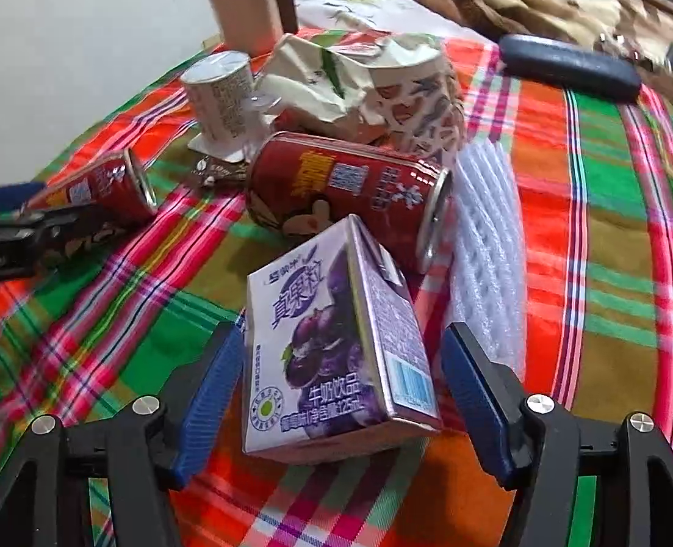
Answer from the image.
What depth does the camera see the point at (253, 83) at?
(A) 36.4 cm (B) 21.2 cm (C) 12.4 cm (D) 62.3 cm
B
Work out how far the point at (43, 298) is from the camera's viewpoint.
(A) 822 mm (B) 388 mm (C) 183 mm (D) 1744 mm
C
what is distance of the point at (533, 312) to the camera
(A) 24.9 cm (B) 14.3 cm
B
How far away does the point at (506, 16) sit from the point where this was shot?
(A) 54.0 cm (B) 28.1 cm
A
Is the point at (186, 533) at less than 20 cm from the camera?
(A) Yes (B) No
A
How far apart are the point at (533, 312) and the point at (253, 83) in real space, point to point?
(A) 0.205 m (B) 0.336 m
A
